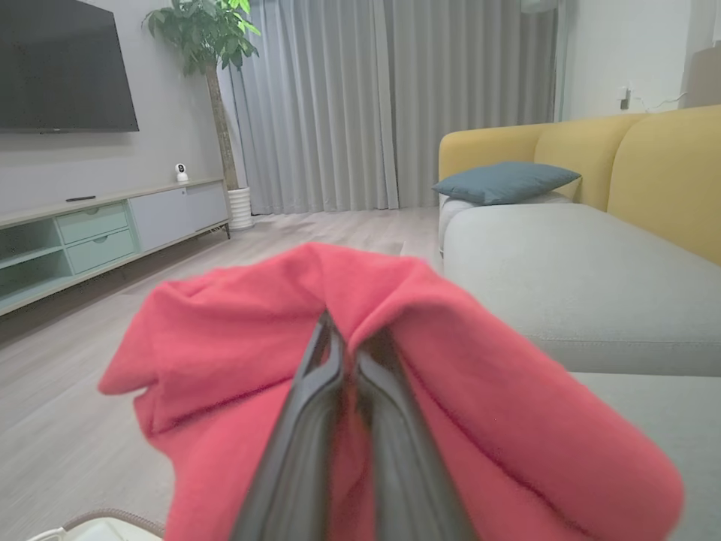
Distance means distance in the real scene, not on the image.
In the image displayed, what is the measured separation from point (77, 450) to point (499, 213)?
4.833 ft

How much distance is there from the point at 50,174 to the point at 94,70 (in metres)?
0.690

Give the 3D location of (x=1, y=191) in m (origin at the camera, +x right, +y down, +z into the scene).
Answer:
(-1.740, -0.388, 1.665)

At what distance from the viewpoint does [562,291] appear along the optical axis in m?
0.663

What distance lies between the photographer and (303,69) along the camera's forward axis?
356.5 cm

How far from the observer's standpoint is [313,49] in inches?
137.37

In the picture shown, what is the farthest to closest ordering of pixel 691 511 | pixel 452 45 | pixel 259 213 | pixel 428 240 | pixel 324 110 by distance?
pixel 259 213 → pixel 324 110 → pixel 452 45 → pixel 428 240 → pixel 691 511

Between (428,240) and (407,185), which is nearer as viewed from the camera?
(428,240)

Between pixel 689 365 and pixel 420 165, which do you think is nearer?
pixel 689 365

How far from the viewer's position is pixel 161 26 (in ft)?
8.750

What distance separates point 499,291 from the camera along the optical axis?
717 mm

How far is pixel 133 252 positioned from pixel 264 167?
2151mm

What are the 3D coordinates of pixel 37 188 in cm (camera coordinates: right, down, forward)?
(-170.5, -43.9, 184.4)

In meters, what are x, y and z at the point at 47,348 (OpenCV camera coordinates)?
(-1.253, 0.310, 1.377)

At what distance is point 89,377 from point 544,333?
4.428 ft

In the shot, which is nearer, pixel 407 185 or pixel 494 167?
pixel 494 167

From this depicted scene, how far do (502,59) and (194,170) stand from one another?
9.228 feet

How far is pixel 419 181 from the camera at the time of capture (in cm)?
369.8

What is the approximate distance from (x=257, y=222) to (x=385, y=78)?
1815 millimetres

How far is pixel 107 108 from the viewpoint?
2.181 metres

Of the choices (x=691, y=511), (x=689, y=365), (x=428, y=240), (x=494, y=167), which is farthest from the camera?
(x=428, y=240)

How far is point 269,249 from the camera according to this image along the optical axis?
2586 mm

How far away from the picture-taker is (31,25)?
67.86 inches
